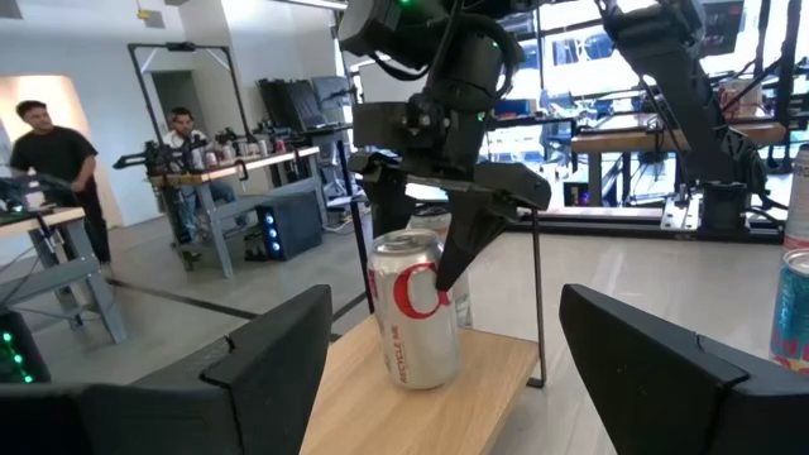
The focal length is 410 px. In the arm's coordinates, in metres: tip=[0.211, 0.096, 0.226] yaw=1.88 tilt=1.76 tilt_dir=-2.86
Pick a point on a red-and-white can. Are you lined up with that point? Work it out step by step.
Red-and-white can: pixel (413, 310)
Where the gripper would land if lowered straight down: below the picture
Gap right in the picture ~ -0.016 m
Gap up in the picture ~ 0.192 m
Picture right, in the arm's axes = (cos(yaw), sin(yaw)) = (cos(1.88), sin(1.88)) = (-0.304, 0.953)
Picture up, in the arm's axes = (-sin(yaw), cos(yaw)) = (-0.953, -0.304)
Move = gap right * picture right + gap up * picture up = -0.016 * (-0.304, 0.953) + 0.192 * (-0.953, -0.304) = (-0.178, -0.074) m
New position = tip + move = (0.211, 0.096) + (-0.178, -0.074) = (0.033, 0.022) m
Distance to move = sqrt((-0.178)**2 + (-0.074)**2) = 0.193 m
Lined up (within 0.02 m)? 0.193 >= 0.02, so no
